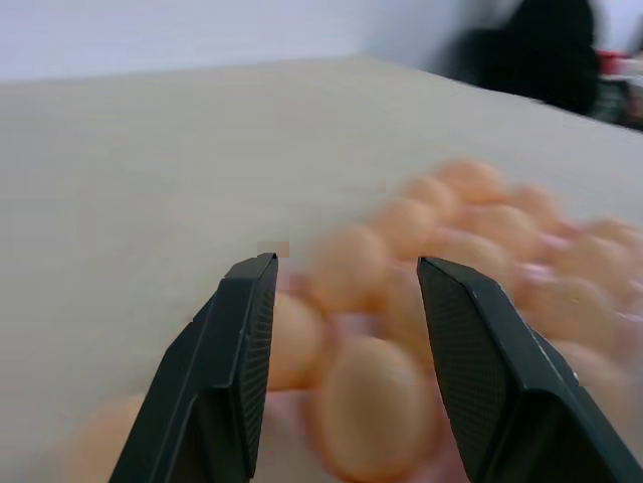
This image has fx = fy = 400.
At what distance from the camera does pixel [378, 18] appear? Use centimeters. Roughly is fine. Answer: 79 centimeters.
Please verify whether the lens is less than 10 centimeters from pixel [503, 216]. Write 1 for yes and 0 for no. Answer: 0
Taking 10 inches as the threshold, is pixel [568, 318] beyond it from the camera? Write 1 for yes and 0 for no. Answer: 0
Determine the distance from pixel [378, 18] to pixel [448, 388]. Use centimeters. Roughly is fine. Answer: Somewhere around 87 centimeters.
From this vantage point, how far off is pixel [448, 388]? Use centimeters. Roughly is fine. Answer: About 8 centimeters.
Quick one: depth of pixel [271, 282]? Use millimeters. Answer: Somewhere near 95 millimeters.
